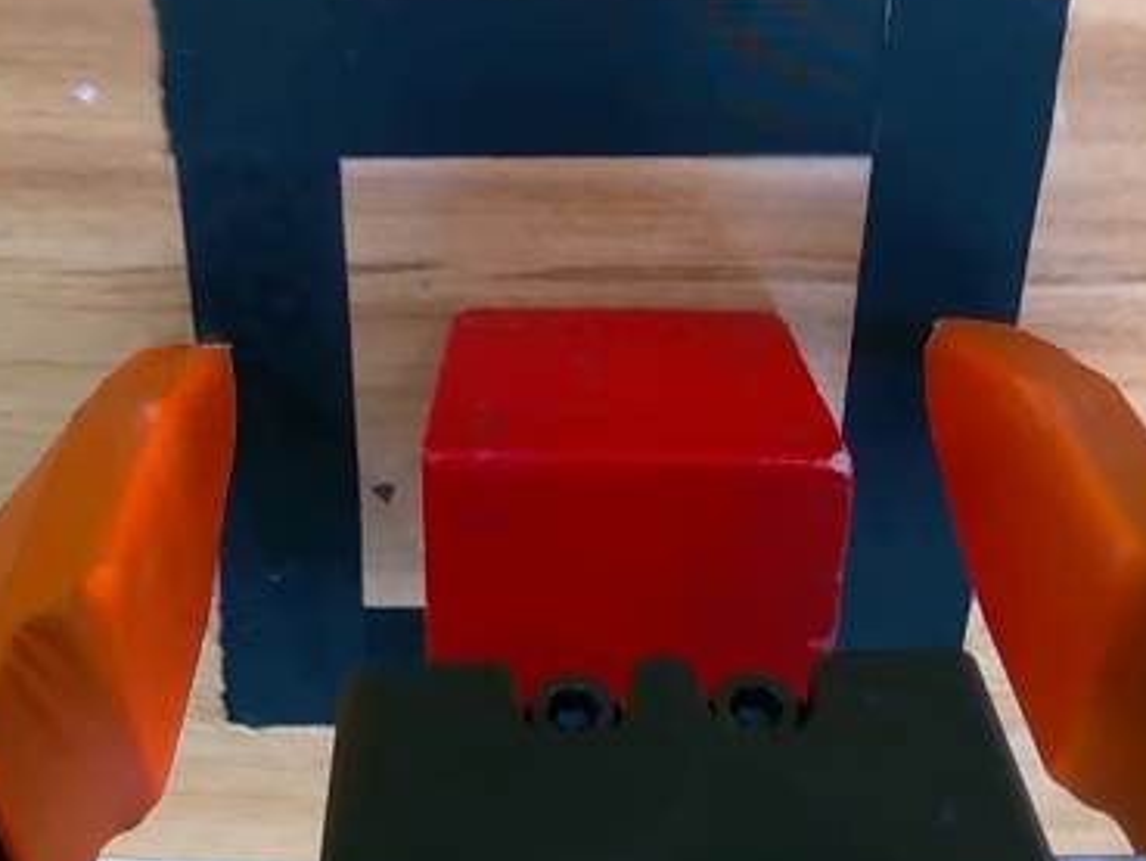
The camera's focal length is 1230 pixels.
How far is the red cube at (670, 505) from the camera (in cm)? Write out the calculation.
True size ≈ 3.9 cm
Edges: (423, 505), (849, 505)
Size in pixels = 849 − 423 = 426 px
Distance = focal length × true size ÷ size in pixels = 1230 × 3.9 ÷ 426 = 11.3 cm
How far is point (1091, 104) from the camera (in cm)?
13.9
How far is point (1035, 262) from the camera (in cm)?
14.6
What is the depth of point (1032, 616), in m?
0.114
